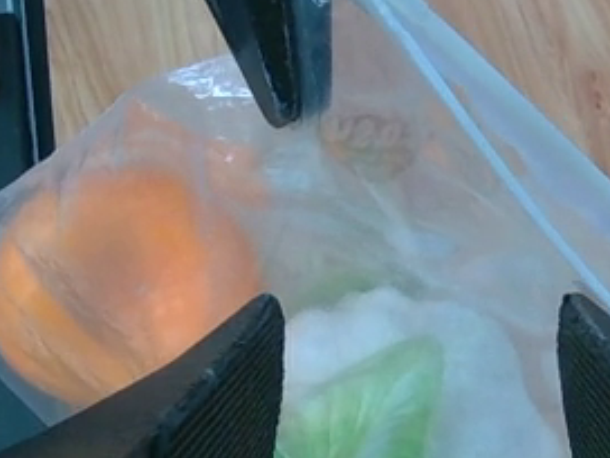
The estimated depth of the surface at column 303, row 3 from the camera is 5 in.
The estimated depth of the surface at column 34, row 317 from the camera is 11 in.
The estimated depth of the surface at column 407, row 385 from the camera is 9 in.
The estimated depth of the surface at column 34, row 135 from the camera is 17 in.
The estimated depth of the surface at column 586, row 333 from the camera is 5 in.
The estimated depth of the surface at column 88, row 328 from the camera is 11 in.
